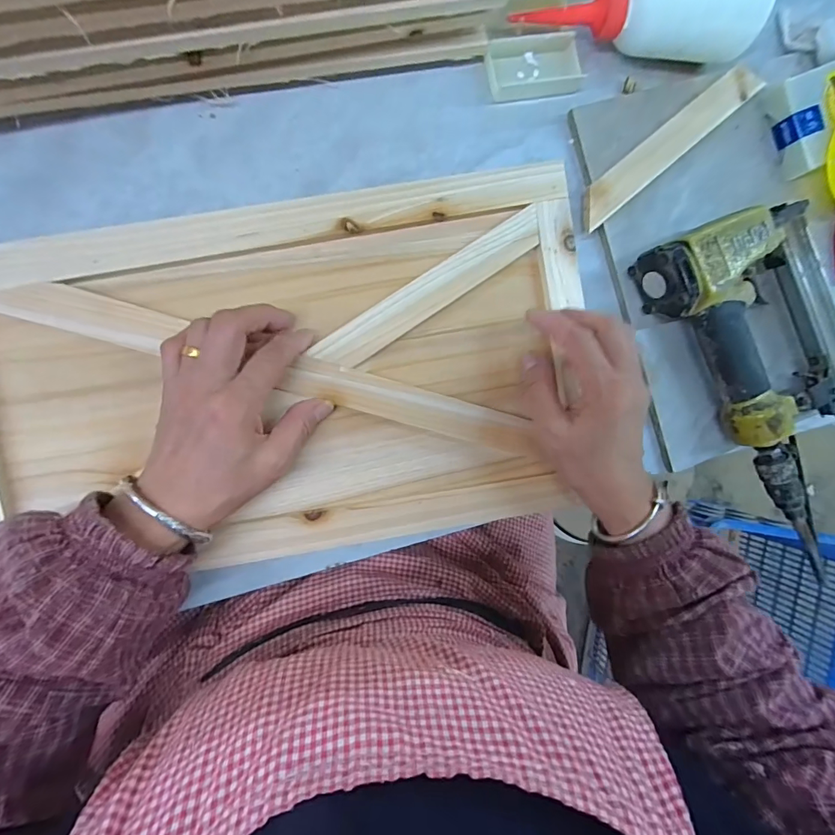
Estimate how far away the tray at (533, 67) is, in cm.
32.3
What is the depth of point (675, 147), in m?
0.33
